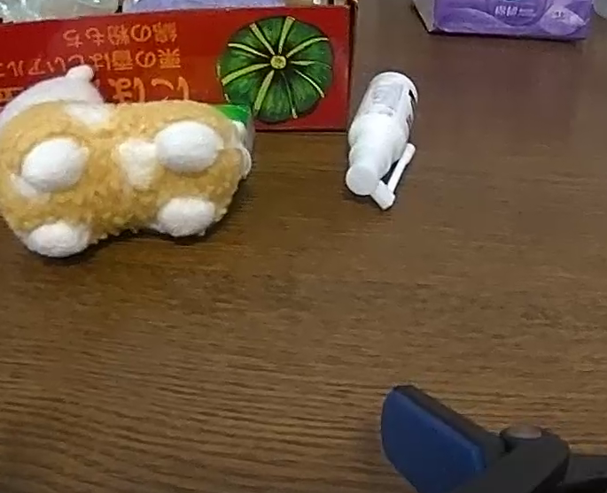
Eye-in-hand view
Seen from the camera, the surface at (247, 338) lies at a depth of 0.23 metres.
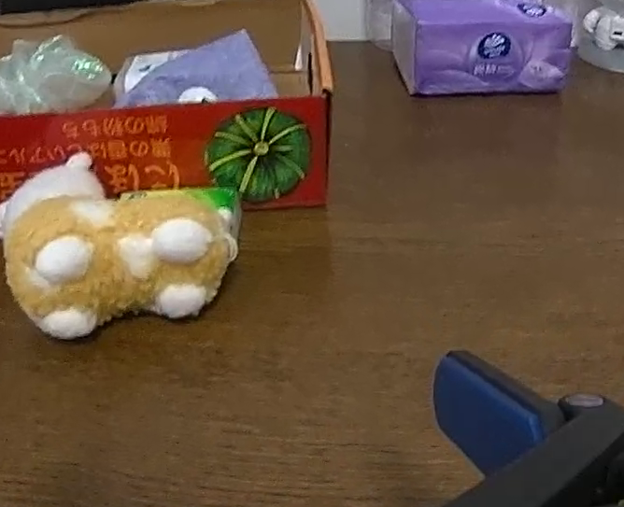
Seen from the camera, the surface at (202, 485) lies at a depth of 0.25 metres.
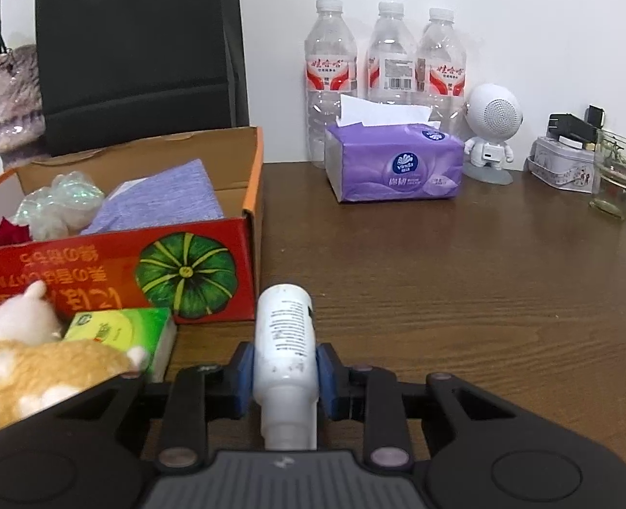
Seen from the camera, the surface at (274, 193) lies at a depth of 0.40 metres.
